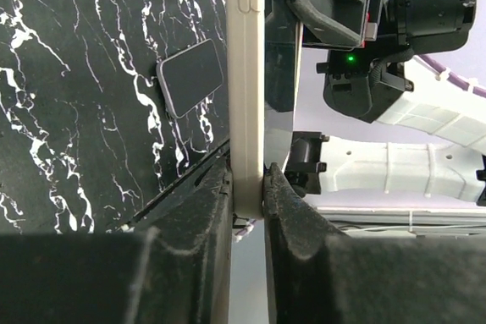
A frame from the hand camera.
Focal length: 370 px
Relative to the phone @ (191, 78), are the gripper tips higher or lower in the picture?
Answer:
lower
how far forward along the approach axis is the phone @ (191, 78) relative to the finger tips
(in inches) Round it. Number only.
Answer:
11
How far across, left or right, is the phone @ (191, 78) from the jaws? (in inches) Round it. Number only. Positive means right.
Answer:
-3
